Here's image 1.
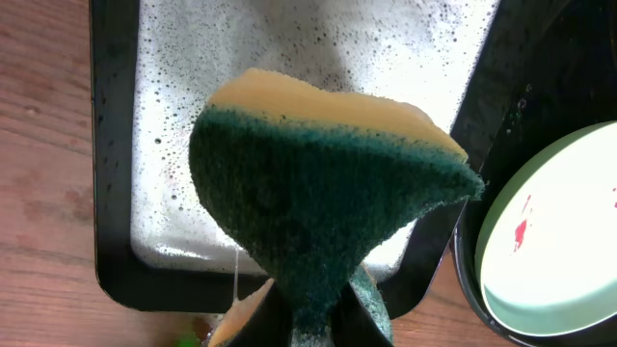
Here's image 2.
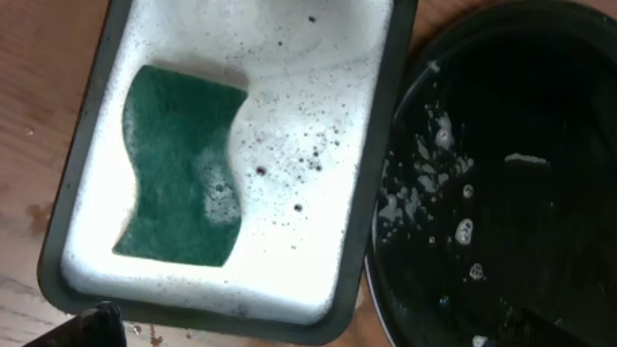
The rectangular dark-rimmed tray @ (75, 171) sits 26 cm from the camera.
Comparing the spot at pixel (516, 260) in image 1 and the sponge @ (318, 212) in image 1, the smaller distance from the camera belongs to the sponge @ (318, 212) in image 1.
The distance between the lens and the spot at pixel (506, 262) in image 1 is 24 cm.
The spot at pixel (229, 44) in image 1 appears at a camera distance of 15 cm.
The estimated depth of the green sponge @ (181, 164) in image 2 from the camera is 27 cm.
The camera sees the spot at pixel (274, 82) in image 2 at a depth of 30 cm.
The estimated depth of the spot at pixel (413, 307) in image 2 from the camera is 34 cm.
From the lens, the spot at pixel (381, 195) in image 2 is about 33 cm away.
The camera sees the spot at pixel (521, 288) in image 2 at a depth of 36 cm.
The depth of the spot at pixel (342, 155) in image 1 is 6 cm.
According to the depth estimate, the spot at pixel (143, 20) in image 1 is 14 cm from the camera.
